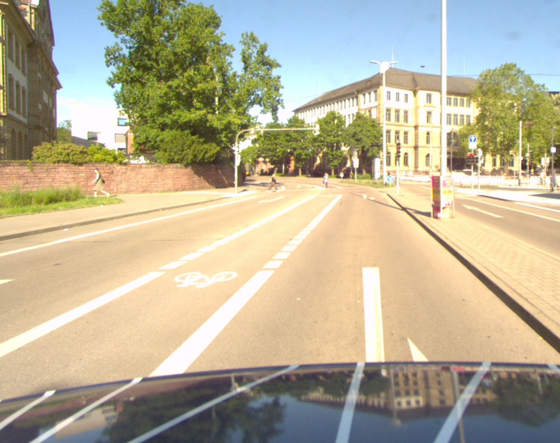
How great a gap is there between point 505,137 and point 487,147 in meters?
4.74

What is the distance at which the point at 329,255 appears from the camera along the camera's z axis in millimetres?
7764

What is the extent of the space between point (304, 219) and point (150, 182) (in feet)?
65.9

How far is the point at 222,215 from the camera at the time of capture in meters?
16.3

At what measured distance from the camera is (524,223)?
10553mm

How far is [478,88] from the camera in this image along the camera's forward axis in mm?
58202

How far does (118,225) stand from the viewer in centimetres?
1474

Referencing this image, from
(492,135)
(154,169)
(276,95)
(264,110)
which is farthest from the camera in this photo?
(492,135)

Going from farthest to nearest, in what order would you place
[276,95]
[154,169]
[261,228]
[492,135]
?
[492,135] → [276,95] → [154,169] → [261,228]

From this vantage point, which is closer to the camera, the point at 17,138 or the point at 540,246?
the point at 540,246

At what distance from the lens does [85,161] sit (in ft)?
90.2

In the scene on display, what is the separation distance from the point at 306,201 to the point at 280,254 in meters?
14.1

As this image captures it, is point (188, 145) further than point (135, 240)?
Yes

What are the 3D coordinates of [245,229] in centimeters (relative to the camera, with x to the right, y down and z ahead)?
(-91, 20, 1221)

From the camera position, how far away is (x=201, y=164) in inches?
1381

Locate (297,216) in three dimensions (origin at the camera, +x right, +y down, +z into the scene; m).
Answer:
(0.84, -0.22, 14.96)

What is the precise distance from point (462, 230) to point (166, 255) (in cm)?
694

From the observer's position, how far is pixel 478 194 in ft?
81.0

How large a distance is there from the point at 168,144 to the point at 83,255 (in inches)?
998

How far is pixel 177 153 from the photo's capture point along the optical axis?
32474mm

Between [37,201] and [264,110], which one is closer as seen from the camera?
[37,201]

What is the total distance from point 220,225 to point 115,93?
29.5 metres

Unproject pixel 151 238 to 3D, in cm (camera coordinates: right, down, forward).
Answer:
(-332, 39, 1140)
